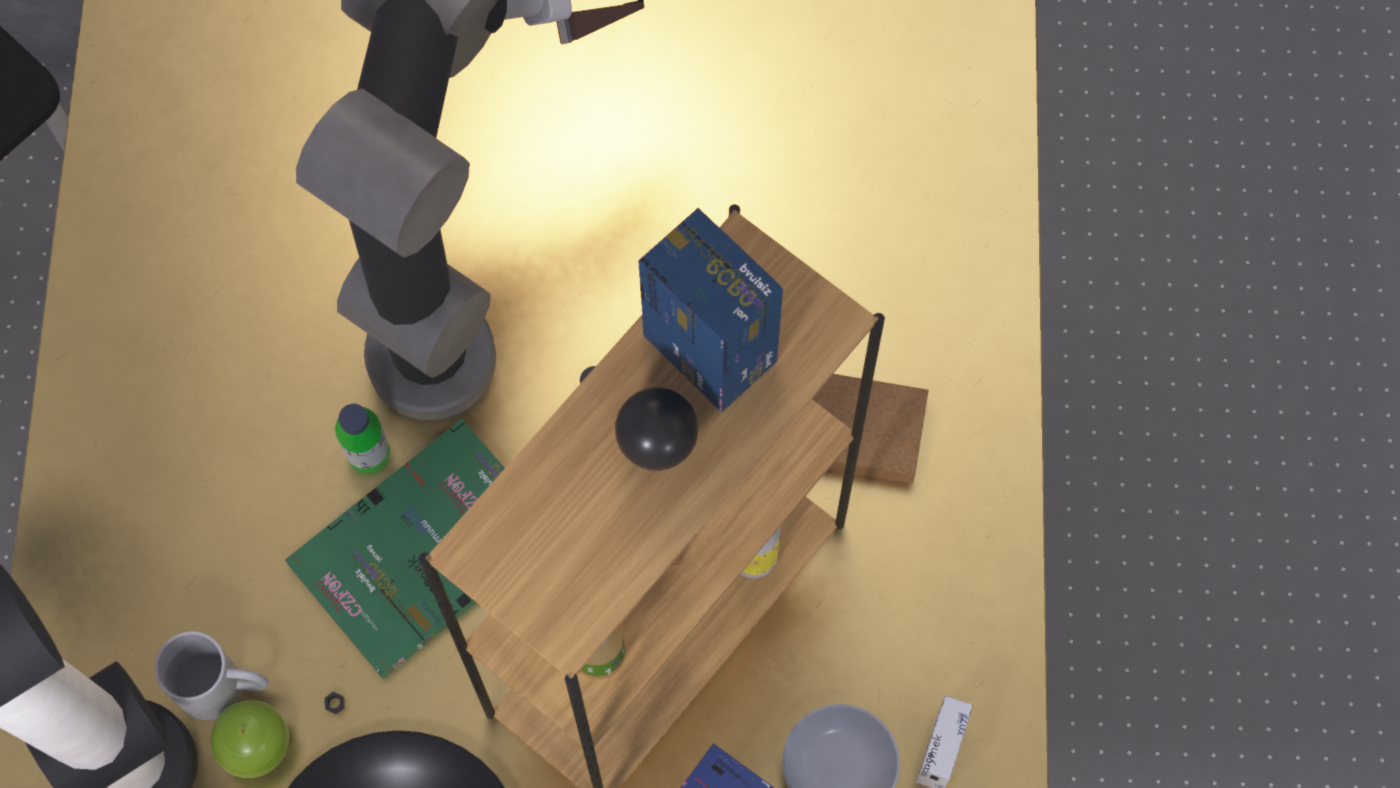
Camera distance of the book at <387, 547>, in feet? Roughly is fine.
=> Approx. 8 feet
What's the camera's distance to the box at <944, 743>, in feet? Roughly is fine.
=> Approx. 8 feet
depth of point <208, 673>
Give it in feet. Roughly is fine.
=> Approx. 8 feet
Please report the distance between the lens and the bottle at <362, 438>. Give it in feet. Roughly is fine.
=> Approx. 8 feet
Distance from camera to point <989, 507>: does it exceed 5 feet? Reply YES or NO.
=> YES
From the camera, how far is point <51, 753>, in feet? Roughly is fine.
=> Approx. 7 feet
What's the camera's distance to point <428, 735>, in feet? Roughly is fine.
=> Approx. 8 feet
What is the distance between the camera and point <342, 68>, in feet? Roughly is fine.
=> Approx. 9 feet
